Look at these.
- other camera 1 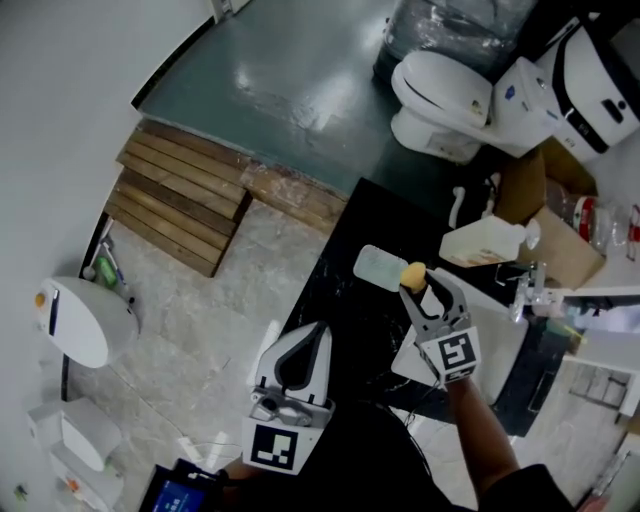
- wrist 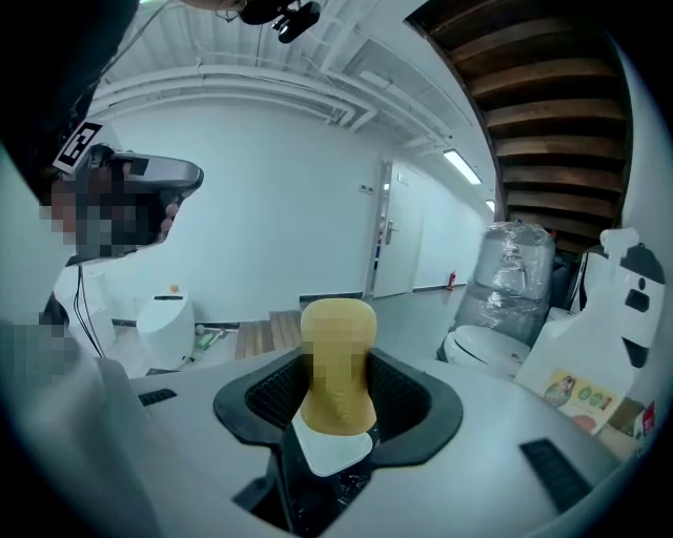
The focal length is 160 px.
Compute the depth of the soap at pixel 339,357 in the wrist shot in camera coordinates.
I'd estimate 0.09m.

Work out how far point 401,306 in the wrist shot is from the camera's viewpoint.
It's about 2.19m away.

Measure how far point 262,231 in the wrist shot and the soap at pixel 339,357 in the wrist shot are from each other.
~1.71m

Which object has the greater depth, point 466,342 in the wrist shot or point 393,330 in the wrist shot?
The more distant is point 393,330 in the wrist shot.

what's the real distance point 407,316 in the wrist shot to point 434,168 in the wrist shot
Roughly 2.57m.

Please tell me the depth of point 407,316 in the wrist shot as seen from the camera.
1.94m from the camera.

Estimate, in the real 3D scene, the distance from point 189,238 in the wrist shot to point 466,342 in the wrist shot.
It comes to 2.32m.

